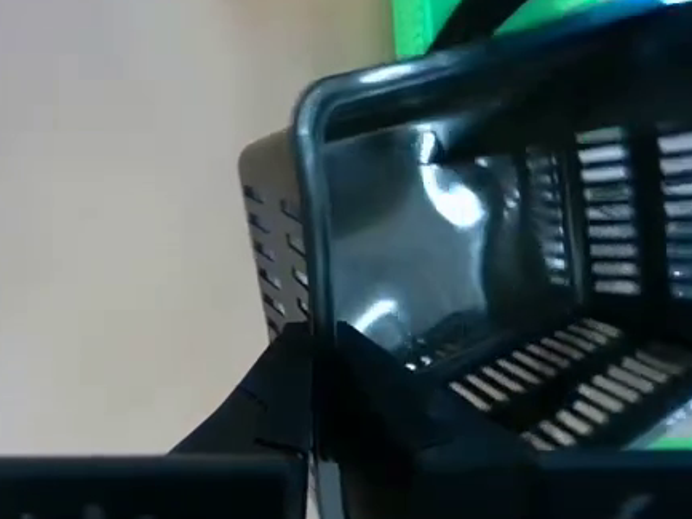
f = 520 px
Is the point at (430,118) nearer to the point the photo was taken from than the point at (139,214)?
Yep

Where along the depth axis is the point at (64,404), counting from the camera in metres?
0.245 meters

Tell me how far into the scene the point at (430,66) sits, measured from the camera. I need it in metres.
0.112 meters

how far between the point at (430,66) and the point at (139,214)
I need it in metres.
0.200 meters

